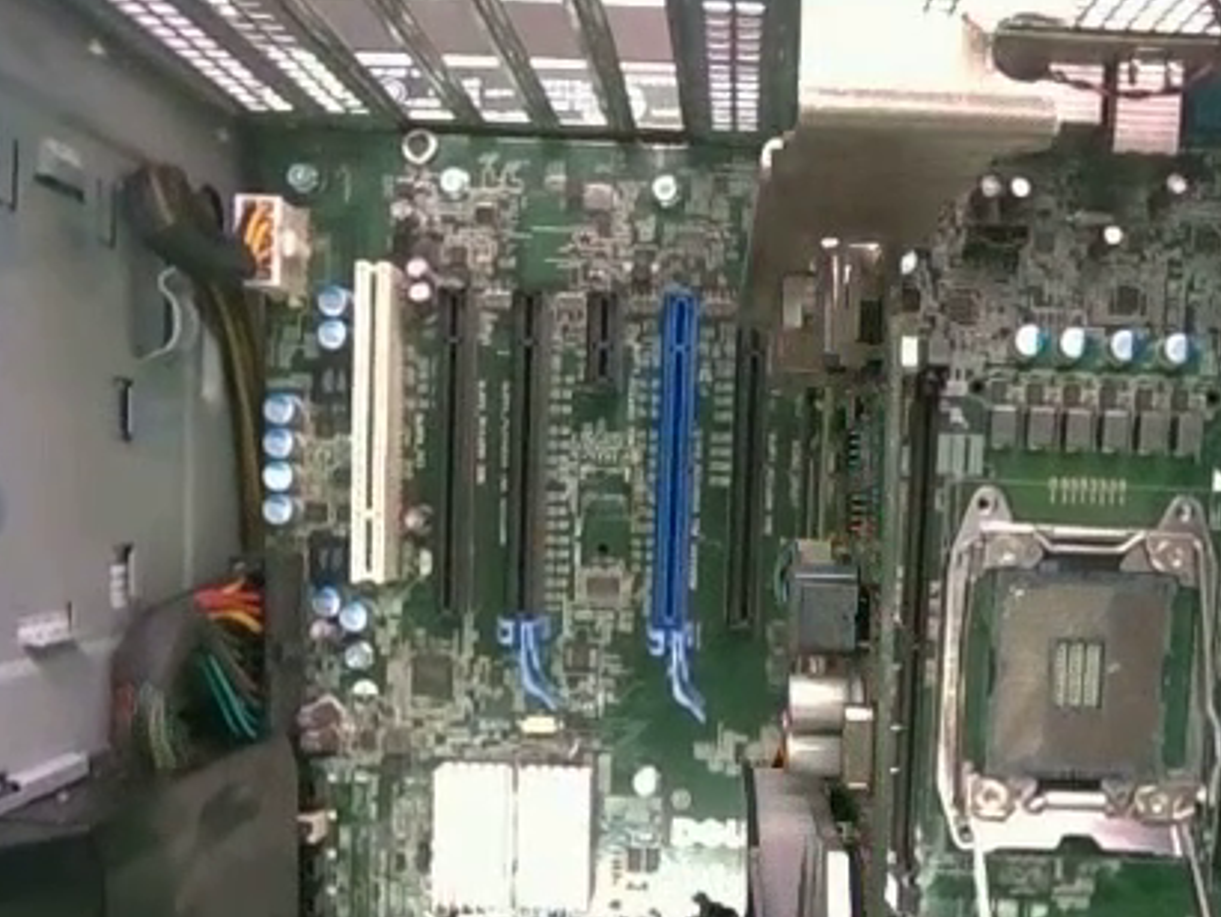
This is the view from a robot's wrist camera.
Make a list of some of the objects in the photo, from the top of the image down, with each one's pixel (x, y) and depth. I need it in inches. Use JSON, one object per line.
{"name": "black RAM slot", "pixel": [603, 308], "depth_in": 12.4}
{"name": "blue expansion slot", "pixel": [680, 320], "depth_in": 12.5}
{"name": "black RAM slot", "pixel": [454, 340], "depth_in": 12.4}
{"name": "white expansion slot", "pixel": [376, 349], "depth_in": 12.3}
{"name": "black RAM slot", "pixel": [748, 382], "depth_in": 12.6}
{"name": "black RAM slot", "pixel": [528, 397], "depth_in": 12.6}
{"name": "black RAM slot", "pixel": [924, 409], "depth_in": 12.7}
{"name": "multicolored cable bundle", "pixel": [189, 668], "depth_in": 11.0}

